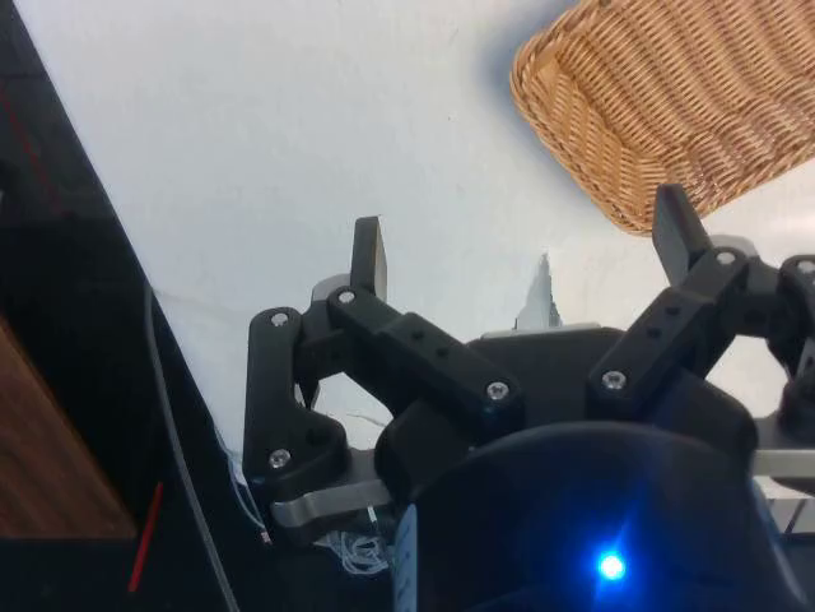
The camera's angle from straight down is 45°.
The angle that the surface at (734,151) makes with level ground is 58°.
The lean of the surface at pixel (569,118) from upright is 21°.
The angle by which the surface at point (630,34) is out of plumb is 87°.
